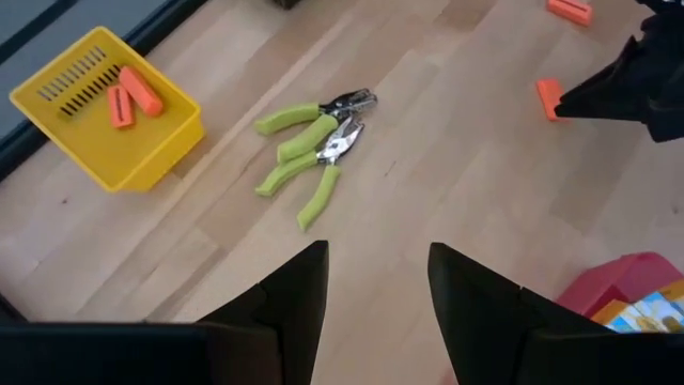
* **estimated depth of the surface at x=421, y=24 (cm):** 43.2
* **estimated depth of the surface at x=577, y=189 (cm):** 37.8
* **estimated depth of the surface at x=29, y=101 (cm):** 33.5
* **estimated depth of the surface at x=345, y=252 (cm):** 35.0
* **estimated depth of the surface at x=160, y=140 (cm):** 37.4
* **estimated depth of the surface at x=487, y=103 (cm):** 40.4
